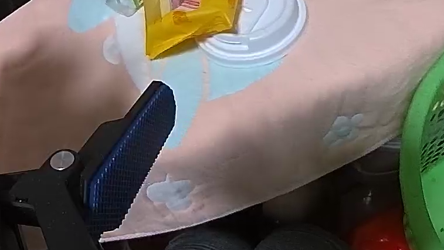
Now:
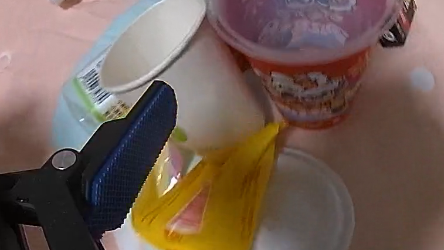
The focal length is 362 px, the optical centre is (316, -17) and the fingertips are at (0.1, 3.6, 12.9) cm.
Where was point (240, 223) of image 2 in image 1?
out of view
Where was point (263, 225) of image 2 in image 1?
[243, 11]
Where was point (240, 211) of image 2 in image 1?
out of view
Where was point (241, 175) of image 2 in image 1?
out of view
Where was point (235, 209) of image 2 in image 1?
out of view
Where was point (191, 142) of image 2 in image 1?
out of view
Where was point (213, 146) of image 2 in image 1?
out of view
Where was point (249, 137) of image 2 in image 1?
out of view
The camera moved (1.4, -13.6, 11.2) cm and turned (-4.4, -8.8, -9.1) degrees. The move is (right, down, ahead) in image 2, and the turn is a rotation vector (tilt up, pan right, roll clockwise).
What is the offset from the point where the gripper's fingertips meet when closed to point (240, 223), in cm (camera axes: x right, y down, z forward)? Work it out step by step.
Match in image 1: out of view, so can't triangulate
Depth: about 14.8 cm
Right of the camera: about -3.8 cm
Down from the camera: about 11.9 cm
From the fingertips = (right, down, depth) - fingertips = (-3.8, 11.9, 14.8) - (0.1, 3.6, 12.9) = (-3.9, 8.3, 1.9) cm
Between the fingers? no
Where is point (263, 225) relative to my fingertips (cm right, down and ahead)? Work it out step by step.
Match in image 1: (243, 11)
Lens distortion: too large to triangulate
Depth: about 17.3 cm
Right of the camera: about -3.1 cm
Down from the camera: about 14.0 cm
From the fingertips = (right, down, depth) - fingertips = (-3.1, 14.0, 17.3) - (0.1, 3.6, 12.9) = (-3.2, 10.4, 4.4) cm
Between the fingers? no
